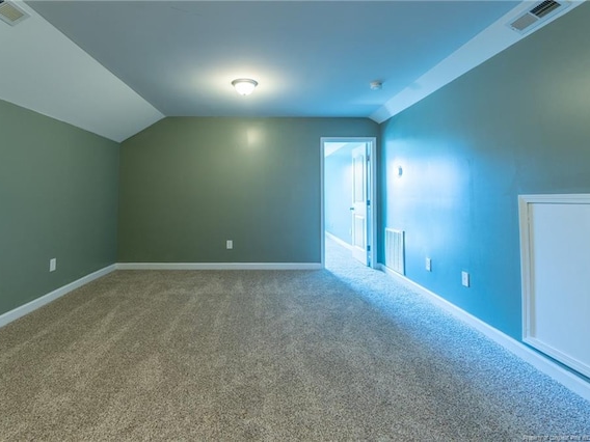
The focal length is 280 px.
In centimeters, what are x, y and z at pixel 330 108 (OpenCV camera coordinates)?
(49, -152, 369)

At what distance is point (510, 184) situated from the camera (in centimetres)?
189

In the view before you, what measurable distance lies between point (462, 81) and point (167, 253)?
415cm

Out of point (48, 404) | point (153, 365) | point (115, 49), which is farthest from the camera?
point (115, 49)

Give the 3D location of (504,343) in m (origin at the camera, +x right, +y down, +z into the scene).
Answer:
(1.50, 0.88, 1.93)

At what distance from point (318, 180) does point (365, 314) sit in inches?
86.7

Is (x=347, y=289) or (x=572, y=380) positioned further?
(x=347, y=289)

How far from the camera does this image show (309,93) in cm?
317

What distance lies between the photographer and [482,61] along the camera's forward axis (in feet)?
6.89

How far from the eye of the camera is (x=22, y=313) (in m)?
2.52

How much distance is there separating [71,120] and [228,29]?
7.45ft

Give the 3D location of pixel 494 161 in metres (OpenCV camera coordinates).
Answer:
(1.50, -0.45, 2.02)

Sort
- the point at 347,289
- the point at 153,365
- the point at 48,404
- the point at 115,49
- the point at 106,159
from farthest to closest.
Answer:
the point at 106,159 → the point at 347,289 → the point at 115,49 → the point at 153,365 → the point at 48,404

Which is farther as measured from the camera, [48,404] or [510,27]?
[510,27]

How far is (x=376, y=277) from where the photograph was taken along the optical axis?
3701 mm

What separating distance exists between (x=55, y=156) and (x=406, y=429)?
382 cm

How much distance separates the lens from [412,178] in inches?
125

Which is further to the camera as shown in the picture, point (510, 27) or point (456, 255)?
point (456, 255)

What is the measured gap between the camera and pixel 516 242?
1852 millimetres

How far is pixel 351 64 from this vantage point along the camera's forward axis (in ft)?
8.14

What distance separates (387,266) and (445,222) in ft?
4.57

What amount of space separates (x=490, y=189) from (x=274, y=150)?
9.33 feet

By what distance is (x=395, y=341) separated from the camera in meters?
2.01
